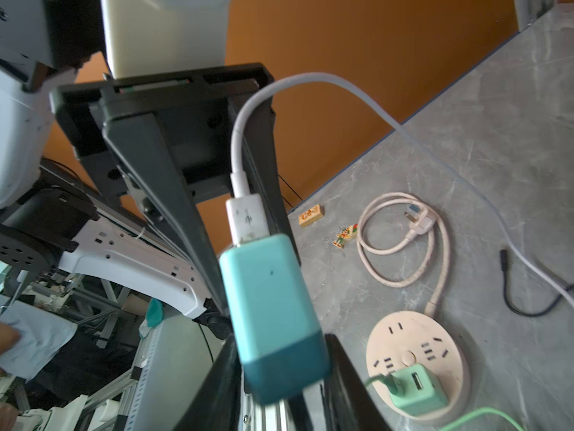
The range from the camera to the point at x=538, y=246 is 11.0 inches.
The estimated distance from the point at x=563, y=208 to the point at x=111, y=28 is 17.1 inches.
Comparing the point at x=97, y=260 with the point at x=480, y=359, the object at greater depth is the point at x=97, y=260.
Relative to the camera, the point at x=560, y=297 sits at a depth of 9.7 inches.
